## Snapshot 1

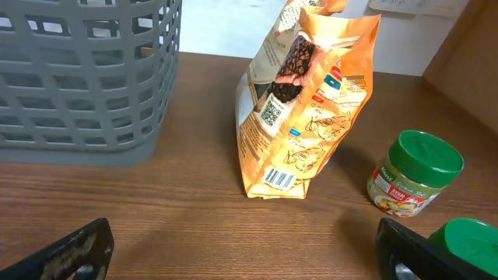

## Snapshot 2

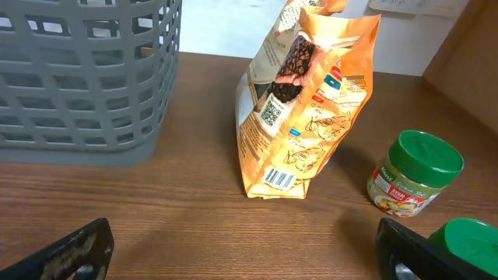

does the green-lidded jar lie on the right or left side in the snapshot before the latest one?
Right
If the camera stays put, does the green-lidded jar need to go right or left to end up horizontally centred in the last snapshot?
Left
